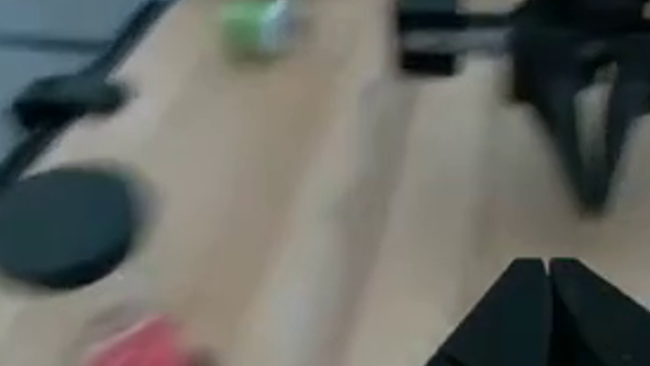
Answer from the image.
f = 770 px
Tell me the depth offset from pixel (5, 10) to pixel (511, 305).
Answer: -219.0 centimetres
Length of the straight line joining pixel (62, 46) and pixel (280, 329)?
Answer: 193.2 centimetres
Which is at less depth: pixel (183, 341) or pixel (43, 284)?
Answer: pixel (43, 284)
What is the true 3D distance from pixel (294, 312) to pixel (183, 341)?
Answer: 4.4 centimetres
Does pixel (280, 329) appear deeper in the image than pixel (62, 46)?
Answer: no
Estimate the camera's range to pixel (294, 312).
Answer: 32.3 centimetres
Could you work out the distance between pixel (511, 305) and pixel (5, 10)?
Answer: 241.0 centimetres
